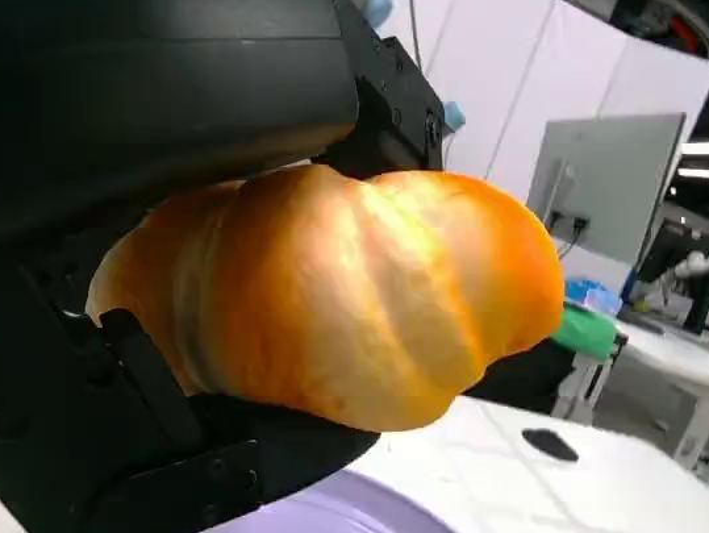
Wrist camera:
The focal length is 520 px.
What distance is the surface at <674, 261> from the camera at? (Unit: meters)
1.99 m
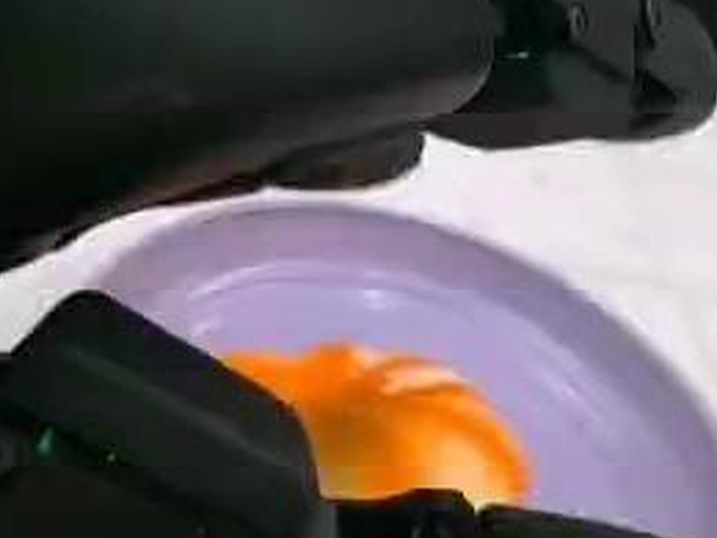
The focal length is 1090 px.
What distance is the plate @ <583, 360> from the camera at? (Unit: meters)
0.34 m
